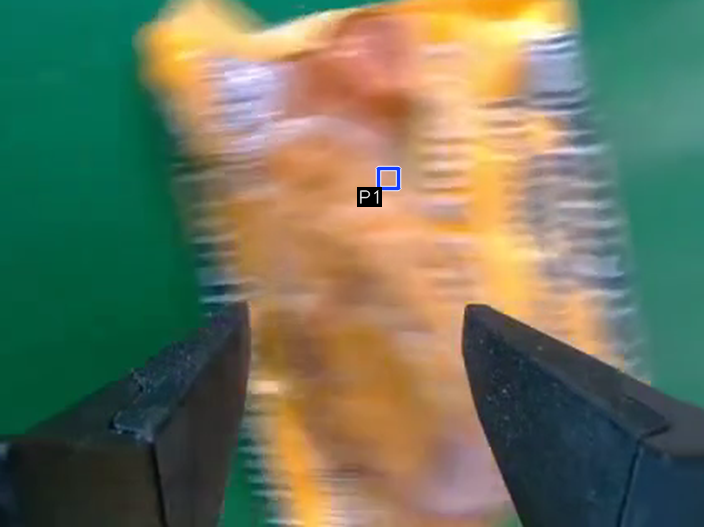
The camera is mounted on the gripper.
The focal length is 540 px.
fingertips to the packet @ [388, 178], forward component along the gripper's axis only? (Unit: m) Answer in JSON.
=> {"value_m": 0.008}
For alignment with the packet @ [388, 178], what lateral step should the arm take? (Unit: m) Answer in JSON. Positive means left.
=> {"left_m": -0.006}
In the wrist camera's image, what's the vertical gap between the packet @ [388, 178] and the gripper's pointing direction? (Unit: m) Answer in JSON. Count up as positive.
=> {"up_m": 0.029}
